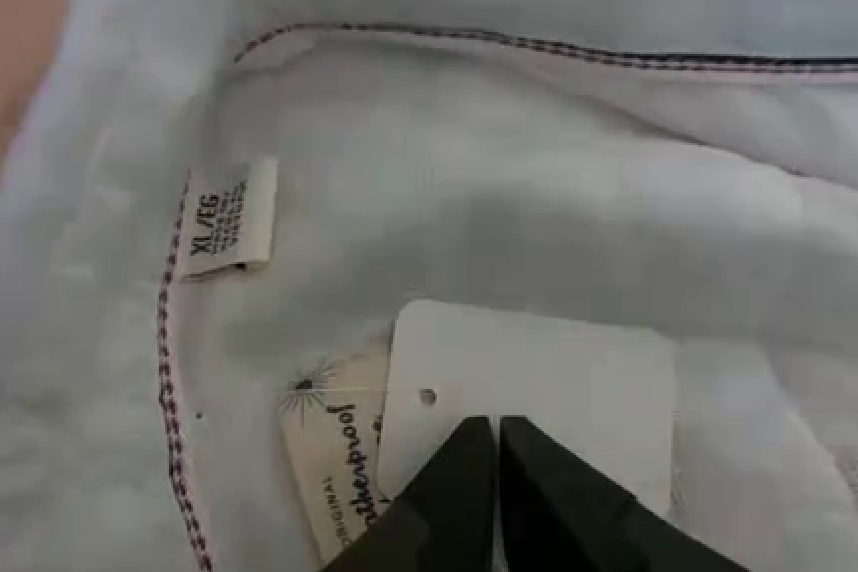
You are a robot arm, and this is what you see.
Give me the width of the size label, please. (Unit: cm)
1.7 cm
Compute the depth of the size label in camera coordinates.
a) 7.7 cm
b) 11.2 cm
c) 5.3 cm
b
